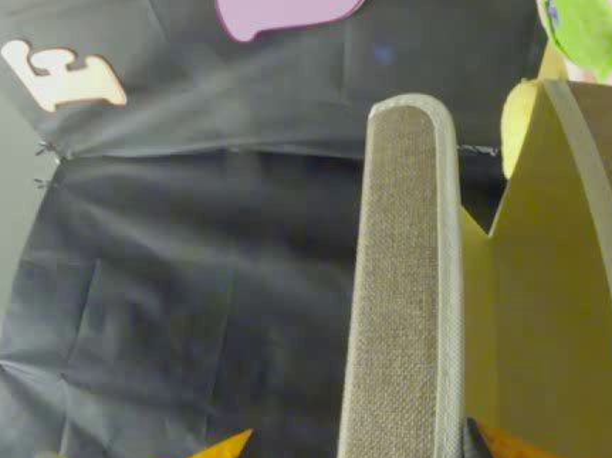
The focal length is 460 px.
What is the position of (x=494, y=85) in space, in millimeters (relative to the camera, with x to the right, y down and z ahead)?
(363, -332, 829)

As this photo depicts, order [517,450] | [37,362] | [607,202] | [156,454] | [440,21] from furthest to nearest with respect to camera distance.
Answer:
1. [37,362]
2. [156,454]
3. [440,21]
4. [607,202]
5. [517,450]

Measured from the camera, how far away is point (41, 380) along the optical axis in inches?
39.04

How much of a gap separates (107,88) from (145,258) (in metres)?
0.491

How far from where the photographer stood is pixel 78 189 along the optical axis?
4.069 feet

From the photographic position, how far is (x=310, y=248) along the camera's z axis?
0.970m

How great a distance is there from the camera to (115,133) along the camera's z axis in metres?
1.187

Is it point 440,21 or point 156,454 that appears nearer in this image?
point 440,21

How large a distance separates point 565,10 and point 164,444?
3.424 ft

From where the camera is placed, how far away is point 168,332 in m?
0.959

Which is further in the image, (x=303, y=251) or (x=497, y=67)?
(x=303, y=251)

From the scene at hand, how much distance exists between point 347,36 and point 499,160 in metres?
0.491

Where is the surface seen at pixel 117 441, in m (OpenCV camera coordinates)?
(-0.436, 0.527, 0.875)

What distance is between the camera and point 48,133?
1.242 meters

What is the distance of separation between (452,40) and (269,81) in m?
0.390

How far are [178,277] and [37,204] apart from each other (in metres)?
0.792

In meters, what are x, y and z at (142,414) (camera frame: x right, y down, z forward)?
(-0.364, 0.448, 0.888)

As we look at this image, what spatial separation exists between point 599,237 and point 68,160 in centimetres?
147.0

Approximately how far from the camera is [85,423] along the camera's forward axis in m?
0.914

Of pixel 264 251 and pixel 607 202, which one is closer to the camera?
pixel 607 202

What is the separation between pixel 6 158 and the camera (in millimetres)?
1240

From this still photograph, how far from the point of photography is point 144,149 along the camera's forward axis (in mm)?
1225

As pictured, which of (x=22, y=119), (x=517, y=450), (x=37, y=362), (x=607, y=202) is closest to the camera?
(x=517, y=450)
